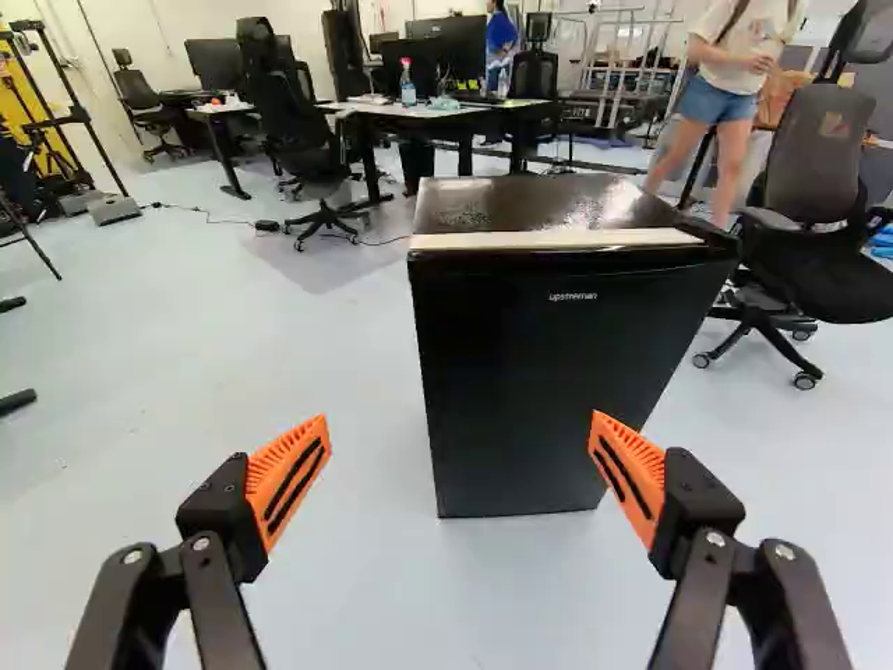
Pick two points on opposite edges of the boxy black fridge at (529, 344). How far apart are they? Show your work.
True size ≈ 45.1 cm
Endpoints: (419, 349), (692, 339)
Apparent size = √((692 − 419)² + (349 − 339)²) = 273 px
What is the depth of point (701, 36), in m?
1.72
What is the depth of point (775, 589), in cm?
9.2
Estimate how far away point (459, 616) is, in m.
0.76
